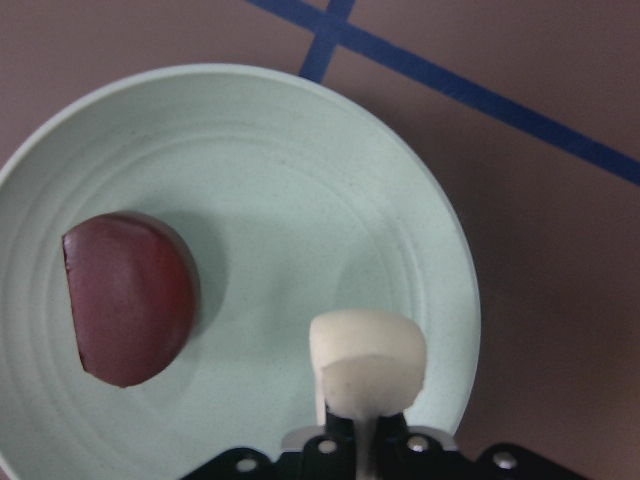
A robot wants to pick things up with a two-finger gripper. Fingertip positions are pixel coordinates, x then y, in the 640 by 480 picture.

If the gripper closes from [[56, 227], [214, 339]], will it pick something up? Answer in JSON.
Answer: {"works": true}

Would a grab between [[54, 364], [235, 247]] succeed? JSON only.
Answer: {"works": true}

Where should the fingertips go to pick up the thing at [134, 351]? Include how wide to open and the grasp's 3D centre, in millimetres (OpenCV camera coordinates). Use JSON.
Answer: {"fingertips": [[60, 303], [224, 278]], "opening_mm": 66, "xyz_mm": [-74, 21, 189]}

